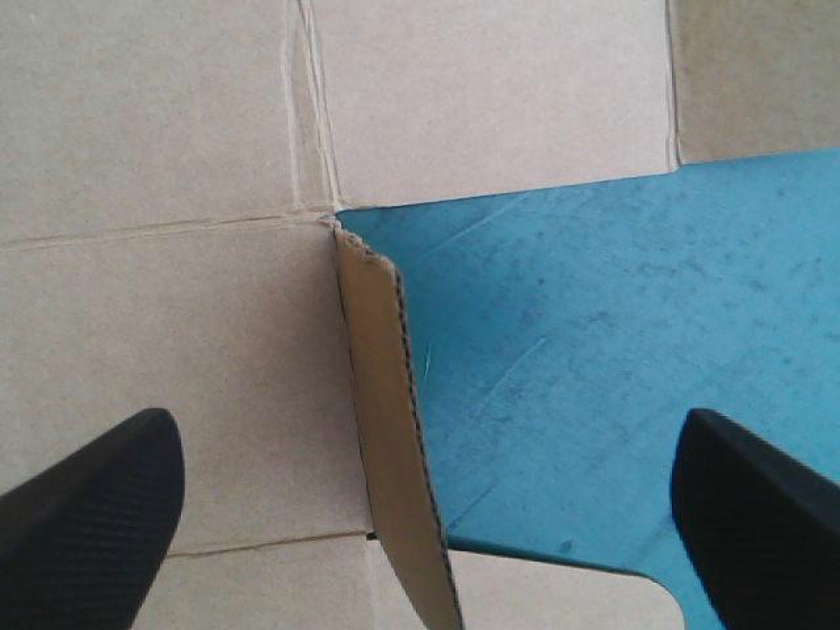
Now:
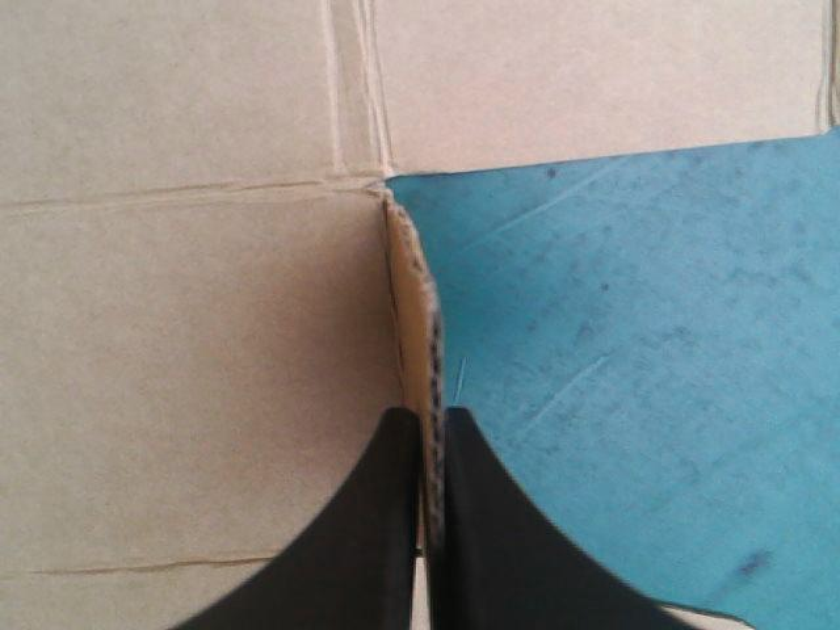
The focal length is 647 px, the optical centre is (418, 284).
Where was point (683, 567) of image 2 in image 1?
[623, 516]
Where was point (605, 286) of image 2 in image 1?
[541, 280]
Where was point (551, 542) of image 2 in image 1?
on the gripper
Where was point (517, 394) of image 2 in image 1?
[476, 373]
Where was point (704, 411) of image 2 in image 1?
[628, 379]
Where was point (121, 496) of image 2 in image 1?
hidden
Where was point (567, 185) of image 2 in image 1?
[505, 200]
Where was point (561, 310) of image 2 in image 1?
[506, 301]
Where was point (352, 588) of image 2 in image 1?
on the gripper
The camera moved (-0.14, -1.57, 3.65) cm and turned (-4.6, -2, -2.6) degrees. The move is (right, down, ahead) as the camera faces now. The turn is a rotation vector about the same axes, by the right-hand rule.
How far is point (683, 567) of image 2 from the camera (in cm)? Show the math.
Match in image 1: (623, 516)
Lens distortion: small
Corrected for the turn = (623, 516) rotated by (4.6, 2, 2.6) degrees = (633, 470)
Shift in y = 470 − 567 = -97 px
Pixels from centre = 470 − 284 = 186 px
Depth = (focal length × move down − pixels from centre × move ahead) ÷ shift = (647 × (-1.57) − 186 × 3.65) ÷ (-97) = (-1015.79 − 678.9) ÷ (-97) = -1694.69 ÷ (-97) = 17.5 cm
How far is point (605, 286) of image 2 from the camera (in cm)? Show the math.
Match in image 1: (541, 280)
Lens distortion: small
Corrected for the turn = (541, 280) rotated by (4.6, 2, 2.6) degrees = (566, 234)
Shift in y = 234 − 286 = -52 px
Pixels from centre = 234 − 284 = -50 px
Depth = (focal length × move down − pixels from centre × move ahead) ÷ shift = (647 × (-1.57) − (-50) × 3.65) ÷ (-52) = (-1015.79 − (-182.5)) ÷ (-52) = -833.29 ÷ (-52) = 16.0 cm
